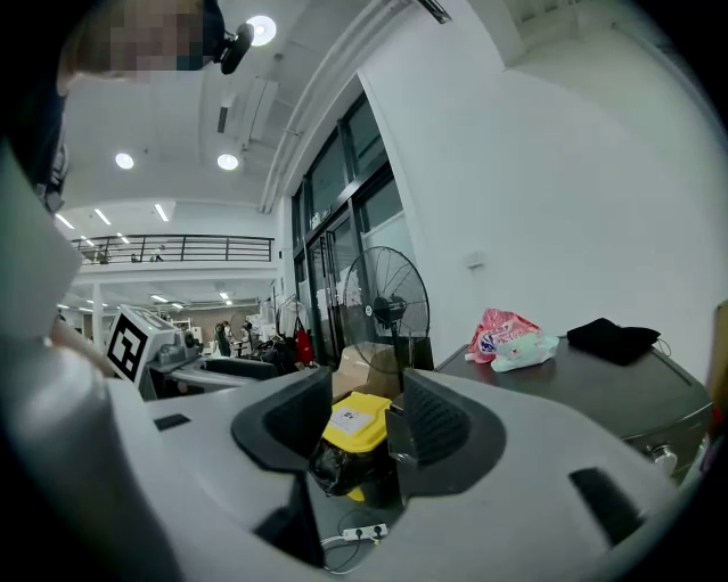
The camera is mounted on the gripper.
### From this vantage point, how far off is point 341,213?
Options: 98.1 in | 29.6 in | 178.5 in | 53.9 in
98.1 in

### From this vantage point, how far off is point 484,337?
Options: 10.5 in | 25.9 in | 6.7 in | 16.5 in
16.5 in

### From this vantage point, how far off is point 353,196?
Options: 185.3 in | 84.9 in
84.9 in

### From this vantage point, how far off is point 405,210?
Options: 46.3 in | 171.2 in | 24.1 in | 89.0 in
46.3 in

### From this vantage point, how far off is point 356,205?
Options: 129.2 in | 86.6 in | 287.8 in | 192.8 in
86.6 in

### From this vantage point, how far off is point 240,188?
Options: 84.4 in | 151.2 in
151.2 in

